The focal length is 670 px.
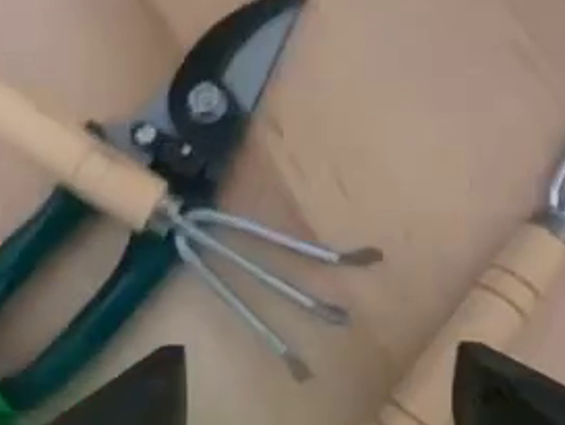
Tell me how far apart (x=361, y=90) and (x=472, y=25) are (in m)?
0.041

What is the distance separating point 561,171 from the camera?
0.678 ft

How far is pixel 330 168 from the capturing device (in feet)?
0.707

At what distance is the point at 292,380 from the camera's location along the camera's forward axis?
0.676 ft

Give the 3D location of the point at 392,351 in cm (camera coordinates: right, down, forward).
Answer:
(3.3, 4.3, 20.4)

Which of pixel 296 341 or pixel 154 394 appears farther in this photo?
pixel 296 341

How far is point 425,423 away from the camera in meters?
0.183

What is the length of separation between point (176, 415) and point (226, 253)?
12.2cm

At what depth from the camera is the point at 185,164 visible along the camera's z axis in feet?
0.679

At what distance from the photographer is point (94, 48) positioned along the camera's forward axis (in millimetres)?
229

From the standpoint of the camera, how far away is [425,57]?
21.8 cm

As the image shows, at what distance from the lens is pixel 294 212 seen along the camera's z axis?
214 mm

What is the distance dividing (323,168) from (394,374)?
6.8 centimetres

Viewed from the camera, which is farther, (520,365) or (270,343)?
(270,343)

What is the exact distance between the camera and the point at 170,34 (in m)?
0.227

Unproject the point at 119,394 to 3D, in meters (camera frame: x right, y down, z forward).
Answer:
(-0.020, 0.022, 0.080)

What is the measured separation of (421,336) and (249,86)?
95 mm

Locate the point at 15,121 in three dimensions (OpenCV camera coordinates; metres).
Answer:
(-0.073, -0.025, 0.183)

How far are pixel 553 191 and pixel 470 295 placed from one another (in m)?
0.042

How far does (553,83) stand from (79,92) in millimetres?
153
